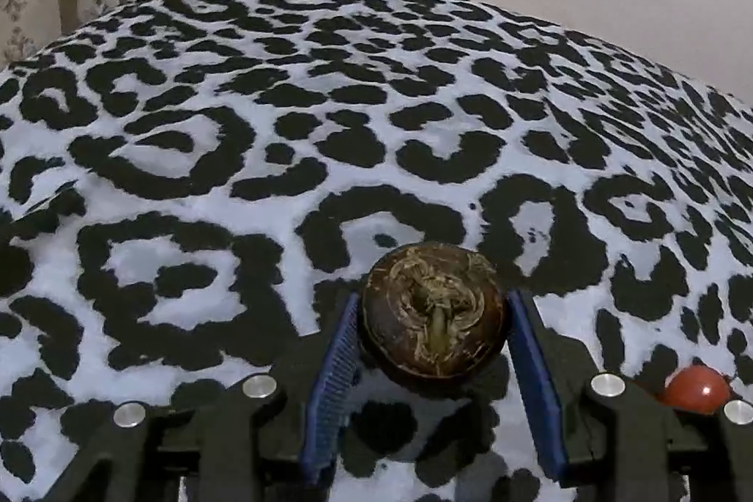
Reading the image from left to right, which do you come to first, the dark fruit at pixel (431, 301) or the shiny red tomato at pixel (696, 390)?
the dark fruit

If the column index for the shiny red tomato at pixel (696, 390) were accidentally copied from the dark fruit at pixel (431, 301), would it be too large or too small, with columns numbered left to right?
too small

